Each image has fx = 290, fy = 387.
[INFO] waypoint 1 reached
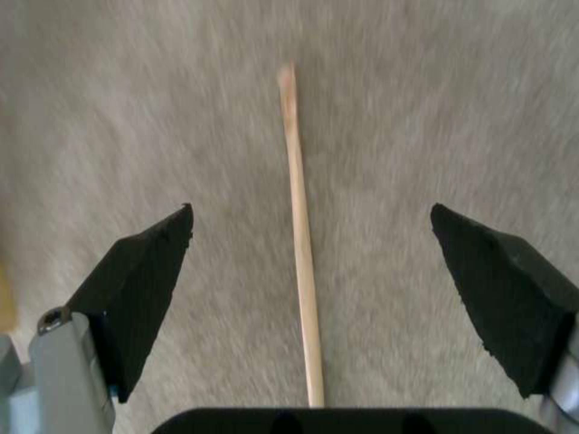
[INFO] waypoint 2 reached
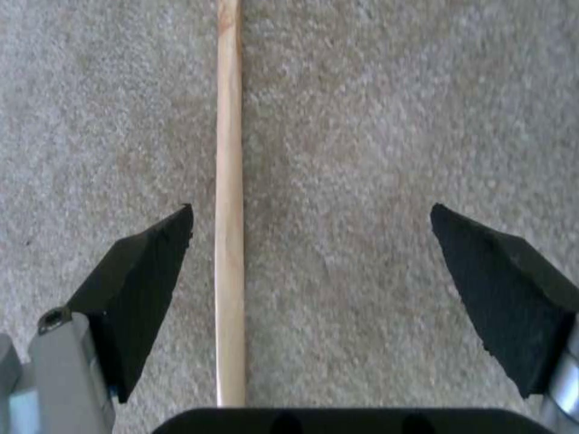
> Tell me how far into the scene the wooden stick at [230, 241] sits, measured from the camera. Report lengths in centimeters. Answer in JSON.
{"answer_cm": 16.2}
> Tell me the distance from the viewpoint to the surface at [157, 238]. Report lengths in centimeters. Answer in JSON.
{"answer_cm": 9.7}
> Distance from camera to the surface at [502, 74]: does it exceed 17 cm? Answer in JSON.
{"answer": false}
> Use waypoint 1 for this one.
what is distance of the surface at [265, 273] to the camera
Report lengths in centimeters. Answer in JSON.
{"answer_cm": 25.2}
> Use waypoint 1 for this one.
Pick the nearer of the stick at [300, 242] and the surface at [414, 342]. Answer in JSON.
{"answer": "surface at [414, 342]"}
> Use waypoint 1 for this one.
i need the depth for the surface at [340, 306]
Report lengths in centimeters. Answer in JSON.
{"answer_cm": 21.9}
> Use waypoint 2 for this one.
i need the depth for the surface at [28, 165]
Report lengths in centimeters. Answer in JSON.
{"answer_cm": 23.3}
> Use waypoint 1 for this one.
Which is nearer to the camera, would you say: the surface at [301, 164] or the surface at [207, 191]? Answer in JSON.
{"answer": "surface at [301, 164]"}
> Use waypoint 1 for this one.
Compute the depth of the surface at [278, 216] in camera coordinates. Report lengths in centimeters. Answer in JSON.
{"answer_cm": 24.5}
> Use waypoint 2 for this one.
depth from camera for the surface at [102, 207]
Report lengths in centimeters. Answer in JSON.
{"answer_cm": 20.7}
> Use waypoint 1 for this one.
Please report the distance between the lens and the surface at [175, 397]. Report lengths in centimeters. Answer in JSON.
{"answer_cm": 30.9}
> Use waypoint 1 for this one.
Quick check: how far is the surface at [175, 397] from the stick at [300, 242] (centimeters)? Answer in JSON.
{"answer_cm": 20.1}
